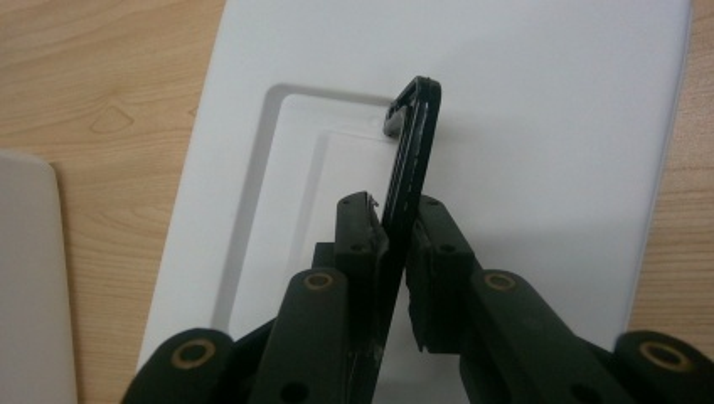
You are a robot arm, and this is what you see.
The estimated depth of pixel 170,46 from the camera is one hundred ninety-nine millimetres.
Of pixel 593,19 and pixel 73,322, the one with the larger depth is pixel 73,322.
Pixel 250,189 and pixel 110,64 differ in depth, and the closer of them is pixel 250,189.
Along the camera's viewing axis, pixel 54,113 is two hundred eighteen millimetres out.
